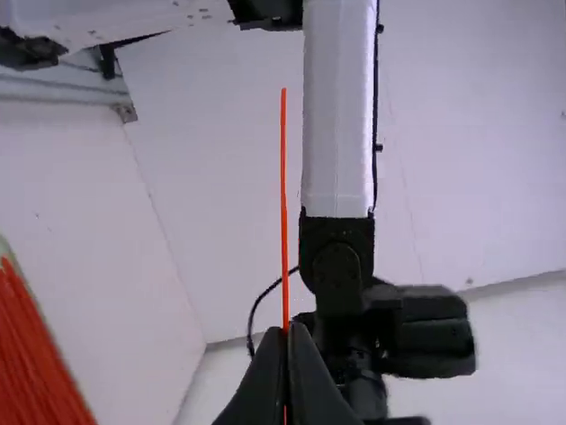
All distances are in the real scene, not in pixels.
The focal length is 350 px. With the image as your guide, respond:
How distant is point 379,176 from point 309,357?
79.1cm

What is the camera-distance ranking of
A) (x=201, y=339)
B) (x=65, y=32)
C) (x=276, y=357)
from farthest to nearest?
(x=201, y=339) → (x=65, y=32) → (x=276, y=357)

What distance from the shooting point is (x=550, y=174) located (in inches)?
31.65

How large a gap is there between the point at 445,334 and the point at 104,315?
0.555 metres

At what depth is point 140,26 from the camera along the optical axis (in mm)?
311

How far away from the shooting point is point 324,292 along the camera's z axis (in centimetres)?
26.1

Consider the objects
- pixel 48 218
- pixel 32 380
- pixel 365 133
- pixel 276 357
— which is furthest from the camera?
pixel 48 218

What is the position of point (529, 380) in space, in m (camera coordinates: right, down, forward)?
(0.456, 0.311, 0.641)

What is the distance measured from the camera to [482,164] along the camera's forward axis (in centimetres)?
80.6

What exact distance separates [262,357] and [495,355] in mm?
816

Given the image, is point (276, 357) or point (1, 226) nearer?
point (276, 357)

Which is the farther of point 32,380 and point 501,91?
point 501,91

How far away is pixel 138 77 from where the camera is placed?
79.1 cm

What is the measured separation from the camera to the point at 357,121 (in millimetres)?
261

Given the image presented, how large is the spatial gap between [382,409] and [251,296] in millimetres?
723

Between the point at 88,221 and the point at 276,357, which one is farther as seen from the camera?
the point at 88,221

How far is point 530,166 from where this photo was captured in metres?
0.801

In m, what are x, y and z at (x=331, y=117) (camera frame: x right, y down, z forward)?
(0.036, -0.070, 0.262)

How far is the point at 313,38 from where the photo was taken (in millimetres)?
261

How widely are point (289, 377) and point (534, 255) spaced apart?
39.54 inches

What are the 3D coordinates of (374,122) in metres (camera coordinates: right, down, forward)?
(0.072, -0.071, 0.277)

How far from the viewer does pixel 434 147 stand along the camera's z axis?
800 mm

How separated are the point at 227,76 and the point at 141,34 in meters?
0.476
